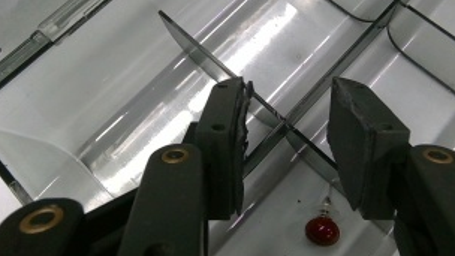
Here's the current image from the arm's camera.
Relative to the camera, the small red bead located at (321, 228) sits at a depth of 0.104m.
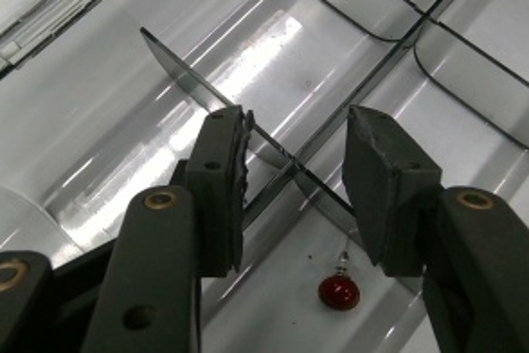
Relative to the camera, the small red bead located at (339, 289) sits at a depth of 0.104m.
